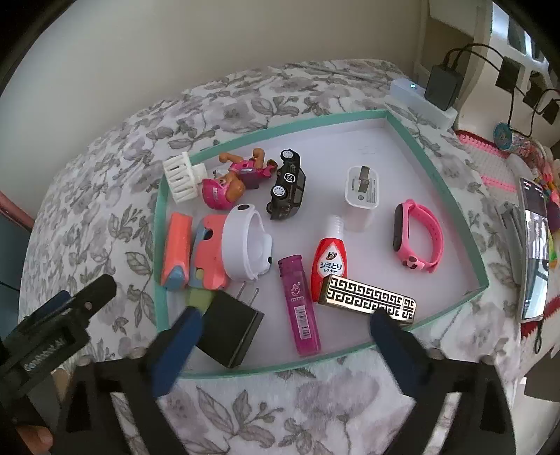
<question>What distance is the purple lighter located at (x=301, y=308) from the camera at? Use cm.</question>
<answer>Approximately 16.1 cm.</answer>
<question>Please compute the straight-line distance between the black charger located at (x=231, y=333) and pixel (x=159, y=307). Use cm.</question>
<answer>About 7.7 cm, straight-line.</answer>
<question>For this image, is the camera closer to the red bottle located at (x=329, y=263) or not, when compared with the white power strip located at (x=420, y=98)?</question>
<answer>yes</answer>
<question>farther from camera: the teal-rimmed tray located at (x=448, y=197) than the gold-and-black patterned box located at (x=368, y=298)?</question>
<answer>yes</answer>
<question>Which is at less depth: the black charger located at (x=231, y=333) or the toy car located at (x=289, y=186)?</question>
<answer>Pretty sure it's the black charger.</answer>
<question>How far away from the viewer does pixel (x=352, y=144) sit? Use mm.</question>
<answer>The camera is 224 mm from pixel (x=352, y=144).</answer>
